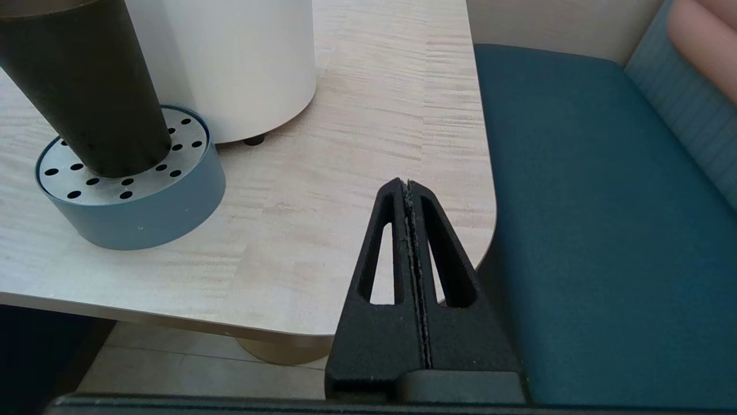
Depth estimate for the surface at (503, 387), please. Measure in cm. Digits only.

6.3

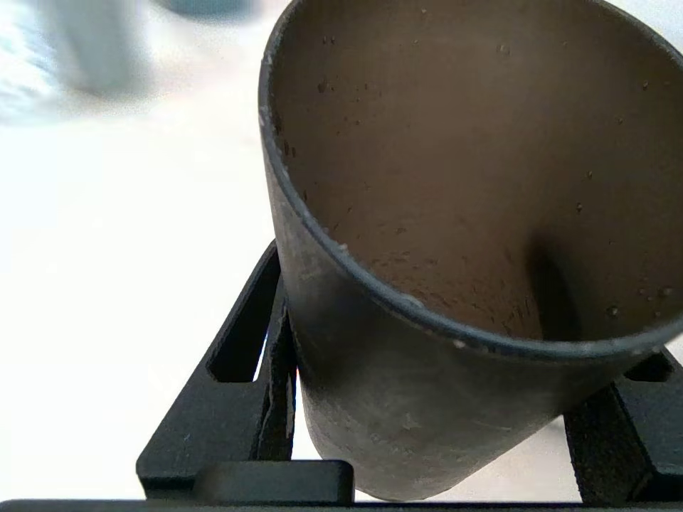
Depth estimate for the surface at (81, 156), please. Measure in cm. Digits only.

42.2

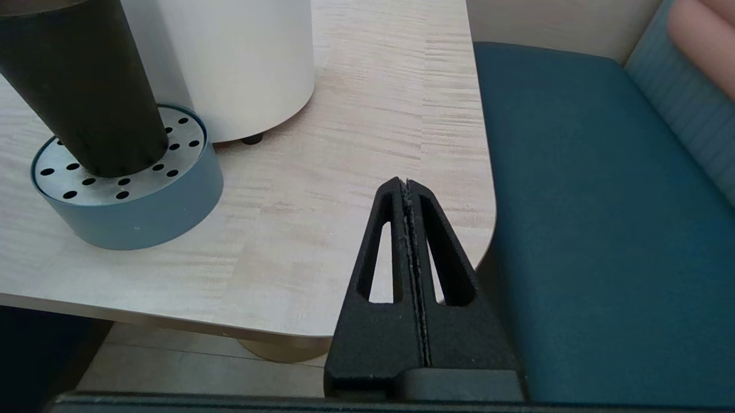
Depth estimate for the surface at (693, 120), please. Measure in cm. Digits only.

89.9

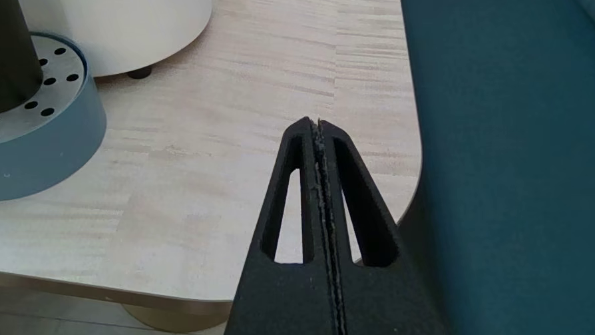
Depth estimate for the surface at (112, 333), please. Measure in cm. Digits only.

97.5

